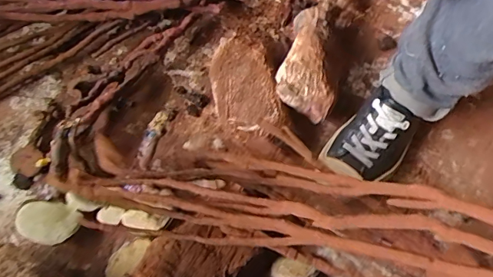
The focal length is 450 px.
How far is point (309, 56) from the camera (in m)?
0.604
